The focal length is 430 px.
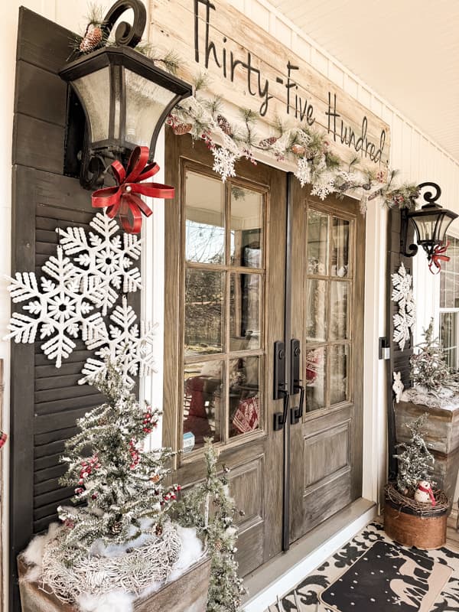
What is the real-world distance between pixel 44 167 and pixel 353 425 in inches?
97.7

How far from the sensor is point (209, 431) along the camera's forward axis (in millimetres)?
1945

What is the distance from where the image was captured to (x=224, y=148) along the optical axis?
1.69 m

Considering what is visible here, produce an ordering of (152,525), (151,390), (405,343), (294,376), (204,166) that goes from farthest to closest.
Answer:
(405,343) > (294,376) > (204,166) > (151,390) > (152,525)

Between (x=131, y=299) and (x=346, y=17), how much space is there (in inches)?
70.5

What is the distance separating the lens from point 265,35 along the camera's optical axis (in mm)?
1947

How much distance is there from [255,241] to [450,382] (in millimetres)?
1909

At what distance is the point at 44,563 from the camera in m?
1.07

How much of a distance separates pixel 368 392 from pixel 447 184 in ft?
7.31

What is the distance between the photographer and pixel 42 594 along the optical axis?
1.02 meters

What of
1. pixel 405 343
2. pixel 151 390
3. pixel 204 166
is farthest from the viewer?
pixel 405 343

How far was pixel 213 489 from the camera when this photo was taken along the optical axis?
1514 millimetres

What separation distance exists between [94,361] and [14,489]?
1.32 ft

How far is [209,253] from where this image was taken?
1.93 metres

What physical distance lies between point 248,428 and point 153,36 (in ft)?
5.63

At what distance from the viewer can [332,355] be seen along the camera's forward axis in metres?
2.72

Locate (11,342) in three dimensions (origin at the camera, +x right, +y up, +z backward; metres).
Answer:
(-0.60, -0.10, -1.18)

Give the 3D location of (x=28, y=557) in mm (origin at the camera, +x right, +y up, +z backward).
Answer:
(-533, -667, -1139)

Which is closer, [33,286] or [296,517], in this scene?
[33,286]

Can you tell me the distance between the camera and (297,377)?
239 centimetres

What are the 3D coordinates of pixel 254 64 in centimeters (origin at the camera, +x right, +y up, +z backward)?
(11, 107, -190)

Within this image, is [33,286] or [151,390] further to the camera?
[151,390]

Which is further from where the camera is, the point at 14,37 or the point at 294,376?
the point at 294,376
